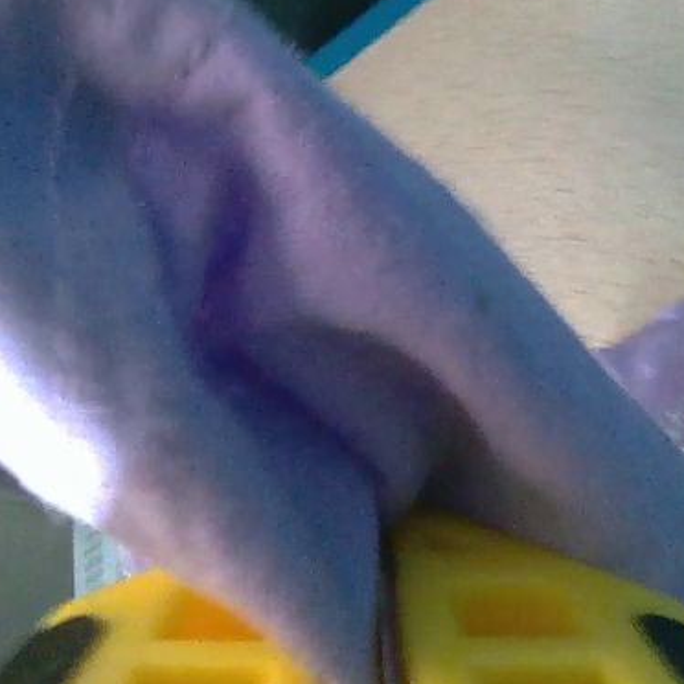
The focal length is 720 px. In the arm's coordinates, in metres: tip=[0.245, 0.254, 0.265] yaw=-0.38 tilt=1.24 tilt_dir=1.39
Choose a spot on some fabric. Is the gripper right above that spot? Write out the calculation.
Fabric: at (160, 273)
Spot straight below the gripper: (364, 539)
Gap right in the image ≈ 0.007 m, after correcting for the viewing angle (in raw pixels, the point is left of the landing spot)
Gap up in the image ≈ 0.006 m
Image right, in the arm's axes = (cos(yaw), sin(yaw)) = (cos(-0.38), sin(-0.38)) = (0.929, -0.371)
Image up, in the arm's axes = (-sin(yaw), cos(yaw)) = (0.371, 0.929)
Move = gap right × image right + gap up × image up = 0.007 × (0.929, -0.371) + 0.006 × (0.371, 0.929) = (0.009, 0.003) m
New position = tip + move = (0.245, 0.254) + (0.009, 0.003) = (0.254, 0.257) m
Distance to move = √(0.009² + 0.003²) = 0.009 m
Lined up (within 0.02 m)? 0.009 < 0.02, so yes
